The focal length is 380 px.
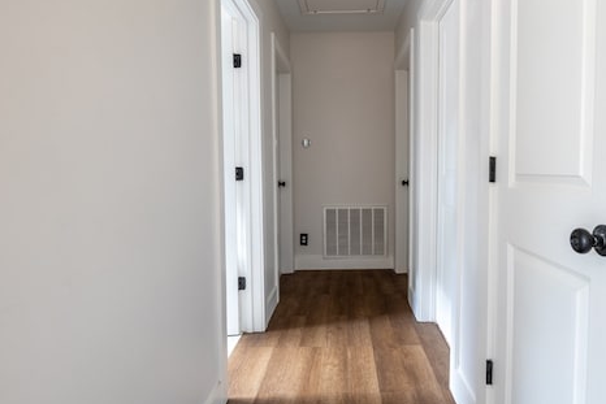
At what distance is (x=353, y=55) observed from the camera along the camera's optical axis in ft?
12.3

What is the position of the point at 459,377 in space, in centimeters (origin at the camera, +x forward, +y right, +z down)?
(163, 68, 76)

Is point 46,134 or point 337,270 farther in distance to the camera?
point 337,270

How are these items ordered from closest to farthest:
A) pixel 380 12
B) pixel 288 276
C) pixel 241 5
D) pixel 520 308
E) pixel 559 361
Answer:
pixel 559 361, pixel 520 308, pixel 241 5, pixel 380 12, pixel 288 276

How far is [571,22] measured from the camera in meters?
0.80

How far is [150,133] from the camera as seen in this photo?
1.11 m

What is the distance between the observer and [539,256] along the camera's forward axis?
969mm

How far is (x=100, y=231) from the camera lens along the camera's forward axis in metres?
0.89

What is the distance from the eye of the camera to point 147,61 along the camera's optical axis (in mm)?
1081

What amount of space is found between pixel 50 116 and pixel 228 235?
5.87ft

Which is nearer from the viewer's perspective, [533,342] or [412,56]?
[533,342]

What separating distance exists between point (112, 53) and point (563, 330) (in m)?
1.23

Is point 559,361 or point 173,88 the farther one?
point 173,88

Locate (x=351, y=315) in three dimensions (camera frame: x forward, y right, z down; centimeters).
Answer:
(276, 36, 81)

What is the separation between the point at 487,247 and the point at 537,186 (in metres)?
0.38

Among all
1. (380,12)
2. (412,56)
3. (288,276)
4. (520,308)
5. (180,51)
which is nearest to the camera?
(520,308)

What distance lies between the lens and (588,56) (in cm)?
75

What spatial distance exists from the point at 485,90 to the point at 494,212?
0.42m

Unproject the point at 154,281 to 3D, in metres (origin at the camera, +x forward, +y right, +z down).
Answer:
(1.14, -0.41, 0.22)

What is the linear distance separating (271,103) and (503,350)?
218 centimetres

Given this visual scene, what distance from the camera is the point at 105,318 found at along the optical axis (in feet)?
2.99

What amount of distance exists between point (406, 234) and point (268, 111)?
171 cm

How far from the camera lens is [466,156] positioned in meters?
1.51
